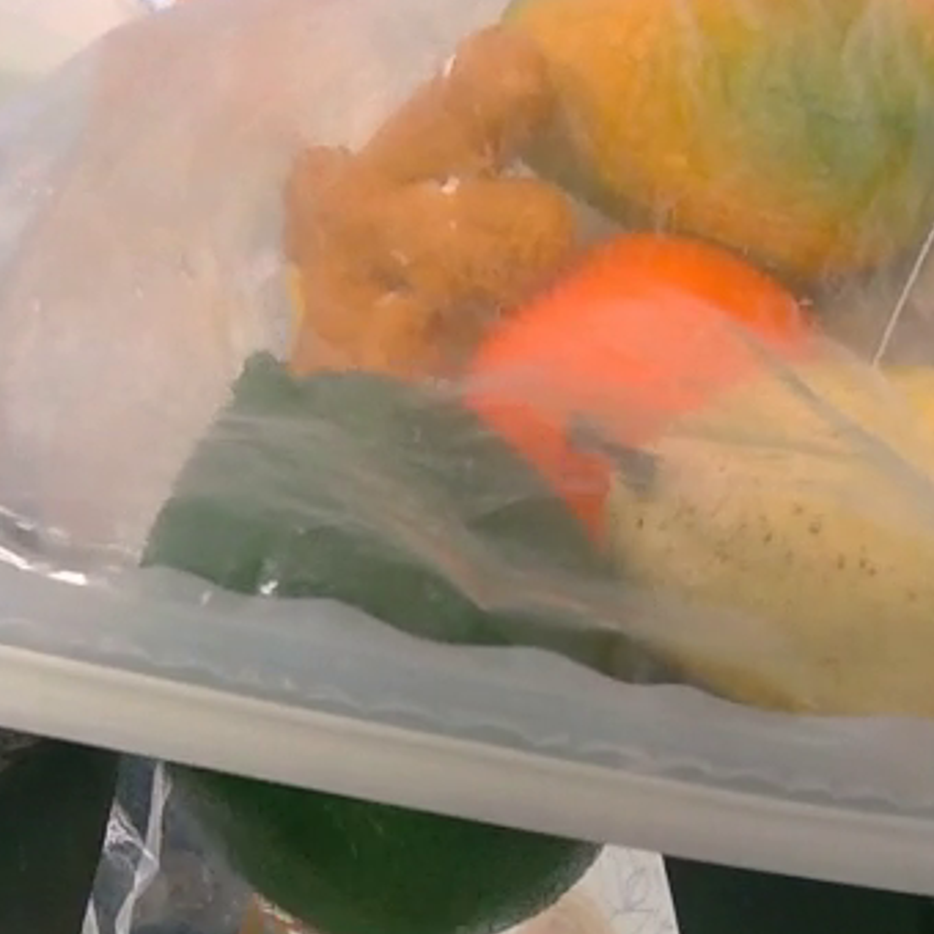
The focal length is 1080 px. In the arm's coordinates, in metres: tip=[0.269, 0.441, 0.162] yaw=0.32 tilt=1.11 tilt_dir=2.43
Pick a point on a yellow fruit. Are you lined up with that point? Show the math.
Yellow fruit: at (770, 512)
Spot straight below the gripper: (381, 692)
Offset right in the picture ≈ 0.040 m
Offset up in the picture ≈ 0.025 m
Picture right, in the arm's axes = (cos(yaw), sin(yaw)) = (cos(0.32), sin(0.32)) = (0.949, 0.315)
Picture up, in the arm's axes = (-sin(yaw), cos(yaw)) = (-0.315, 0.949)
Move = offset right × picture right + offset up × picture up = 0.040 × (0.949, 0.315) + 0.025 × (-0.315, 0.949) = (0.030, 0.036) m
Goal = tip + move = (0.269, 0.441) + (0.030, 0.036) = (0.299, 0.477) m
Length of the move = √(0.030² + 0.036²) = 0.047 m
Lined up (within 0.02 m)? 0.047 ≥ 0.02, so no
